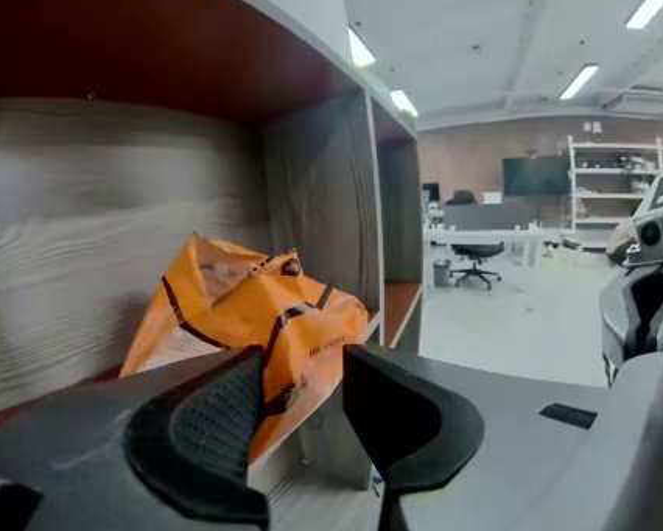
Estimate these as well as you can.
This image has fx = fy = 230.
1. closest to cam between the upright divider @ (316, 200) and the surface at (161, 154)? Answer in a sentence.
The surface at (161, 154) sits closer.
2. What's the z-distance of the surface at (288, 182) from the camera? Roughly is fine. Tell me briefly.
Around 9 in.
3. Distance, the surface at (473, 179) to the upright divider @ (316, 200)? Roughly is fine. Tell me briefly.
Looks like 200 in.
